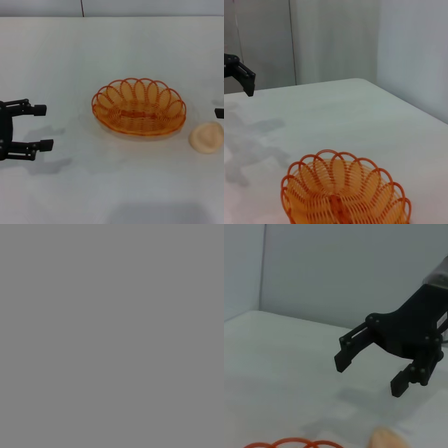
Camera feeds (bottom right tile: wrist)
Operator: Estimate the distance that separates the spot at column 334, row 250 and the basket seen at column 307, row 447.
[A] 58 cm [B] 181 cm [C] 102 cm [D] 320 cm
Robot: [A]
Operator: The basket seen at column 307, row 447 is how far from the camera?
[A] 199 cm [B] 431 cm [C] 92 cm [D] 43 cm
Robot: [D]
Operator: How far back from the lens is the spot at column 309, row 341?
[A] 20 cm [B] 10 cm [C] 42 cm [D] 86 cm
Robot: [D]
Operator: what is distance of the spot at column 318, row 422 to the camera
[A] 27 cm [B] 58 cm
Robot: [B]
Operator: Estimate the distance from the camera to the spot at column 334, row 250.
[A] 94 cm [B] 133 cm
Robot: [A]
